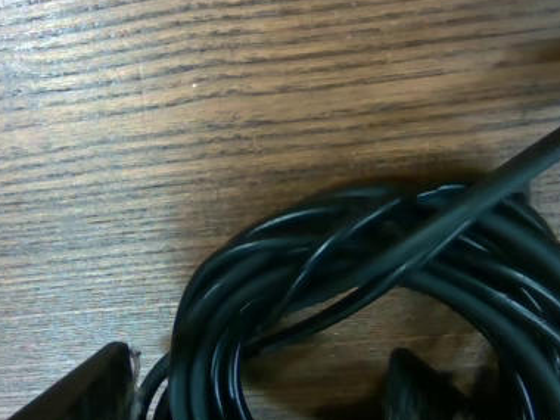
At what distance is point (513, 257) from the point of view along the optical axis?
9.2 cm

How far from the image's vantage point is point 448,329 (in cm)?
11.4

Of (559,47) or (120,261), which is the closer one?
(559,47)

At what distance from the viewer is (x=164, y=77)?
0.10 meters

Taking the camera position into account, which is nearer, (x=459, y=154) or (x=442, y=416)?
(x=442, y=416)

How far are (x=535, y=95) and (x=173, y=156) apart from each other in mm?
73

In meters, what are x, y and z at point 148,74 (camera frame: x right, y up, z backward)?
(-0.027, 0.027, -0.095)

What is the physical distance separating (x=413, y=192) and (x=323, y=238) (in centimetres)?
1.9

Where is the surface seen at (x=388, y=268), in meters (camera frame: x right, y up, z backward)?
(0.019, -0.010, -0.086)

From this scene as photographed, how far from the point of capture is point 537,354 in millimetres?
95

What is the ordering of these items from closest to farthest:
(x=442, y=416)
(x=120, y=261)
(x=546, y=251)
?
(x=442, y=416) → (x=546, y=251) → (x=120, y=261)

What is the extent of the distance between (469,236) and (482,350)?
3.9cm

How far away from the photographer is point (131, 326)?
11.8cm

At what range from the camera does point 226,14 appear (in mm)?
90

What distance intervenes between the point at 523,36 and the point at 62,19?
0.289ft

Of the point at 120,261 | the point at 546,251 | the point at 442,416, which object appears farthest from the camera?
the point at 120,261

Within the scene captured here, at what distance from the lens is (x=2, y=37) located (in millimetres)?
93

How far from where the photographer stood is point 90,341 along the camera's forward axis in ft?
0.39

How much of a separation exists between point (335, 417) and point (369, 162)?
0.07 meters

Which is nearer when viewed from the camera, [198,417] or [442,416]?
[442,416]

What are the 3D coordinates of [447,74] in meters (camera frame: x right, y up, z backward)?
(0.032, 0.026, -0.092)

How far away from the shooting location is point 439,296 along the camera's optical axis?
0.304 ft

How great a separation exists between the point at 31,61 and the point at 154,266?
51 mm
